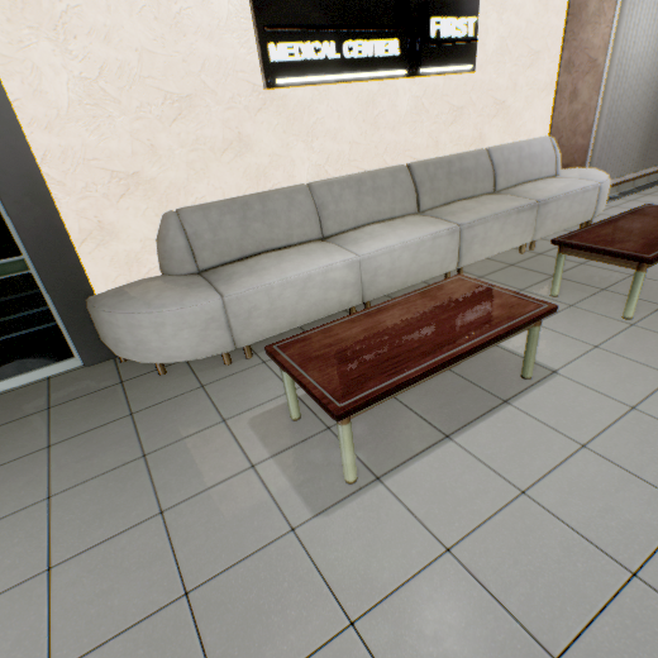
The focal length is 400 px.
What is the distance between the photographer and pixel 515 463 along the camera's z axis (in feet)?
6.69

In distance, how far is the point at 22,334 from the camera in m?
3.29

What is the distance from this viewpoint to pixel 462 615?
144 cm

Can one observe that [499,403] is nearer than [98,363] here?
Yes

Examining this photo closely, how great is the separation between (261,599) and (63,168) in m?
3.10

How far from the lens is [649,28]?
5.66 meters

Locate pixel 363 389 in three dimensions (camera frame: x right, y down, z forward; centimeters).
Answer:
(17, 29, 189)

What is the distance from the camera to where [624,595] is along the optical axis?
1425 millimetres

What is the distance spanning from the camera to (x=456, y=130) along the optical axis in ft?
15.5

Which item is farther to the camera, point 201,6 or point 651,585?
point 201,6

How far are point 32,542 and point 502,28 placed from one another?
6.05 metres

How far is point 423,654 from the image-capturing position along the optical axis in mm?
1347

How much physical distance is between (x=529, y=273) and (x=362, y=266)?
1936 millimetres

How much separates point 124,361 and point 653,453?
3755 millimetres

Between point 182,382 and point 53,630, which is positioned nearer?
point 53,630

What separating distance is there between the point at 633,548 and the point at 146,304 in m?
3.11

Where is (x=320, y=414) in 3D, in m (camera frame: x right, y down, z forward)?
(-0.05, 0.56, 2.59)

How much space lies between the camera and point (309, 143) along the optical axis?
3884mm

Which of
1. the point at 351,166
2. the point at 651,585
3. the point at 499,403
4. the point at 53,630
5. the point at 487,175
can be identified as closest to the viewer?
the point at 651,585

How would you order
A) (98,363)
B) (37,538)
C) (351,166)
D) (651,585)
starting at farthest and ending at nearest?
(351,166), (98,363), (37,538), (651,585)

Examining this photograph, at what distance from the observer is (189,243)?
3.38 meters

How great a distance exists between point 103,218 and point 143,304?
0.84m

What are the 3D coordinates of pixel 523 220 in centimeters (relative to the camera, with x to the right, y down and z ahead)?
(215, -118, 445)
